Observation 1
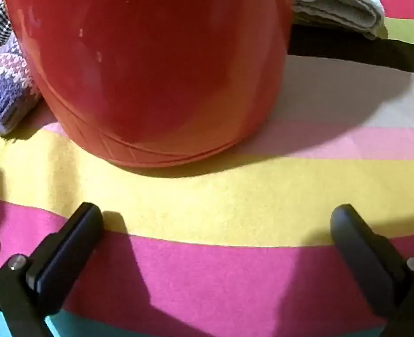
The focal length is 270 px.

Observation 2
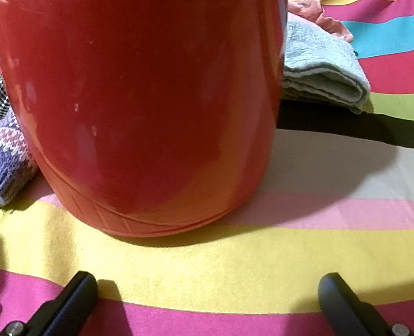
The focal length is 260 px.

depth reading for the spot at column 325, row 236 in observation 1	10.6cm
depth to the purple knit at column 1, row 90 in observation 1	12.0cm
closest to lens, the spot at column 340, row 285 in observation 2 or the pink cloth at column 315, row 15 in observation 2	The spot at column 340, row 285 in observation 2
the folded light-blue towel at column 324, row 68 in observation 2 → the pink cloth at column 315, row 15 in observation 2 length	11.8cm
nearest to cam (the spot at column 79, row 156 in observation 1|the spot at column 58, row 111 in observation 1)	The spot at column 58, row 111 in observation 1
